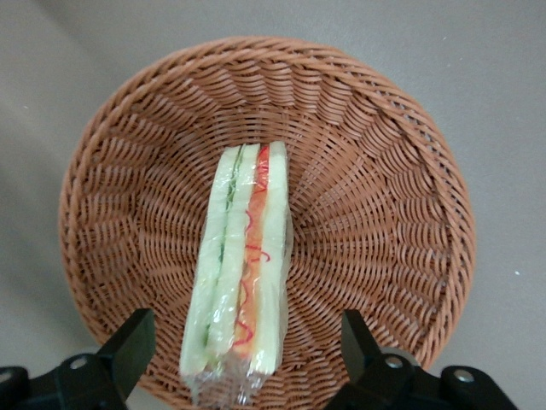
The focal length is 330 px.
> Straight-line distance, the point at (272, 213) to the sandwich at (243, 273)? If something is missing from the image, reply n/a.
41mm
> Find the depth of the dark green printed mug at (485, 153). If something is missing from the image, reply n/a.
n/a
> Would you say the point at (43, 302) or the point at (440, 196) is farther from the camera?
the point at (43, 302)
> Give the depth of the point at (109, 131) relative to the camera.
225mm
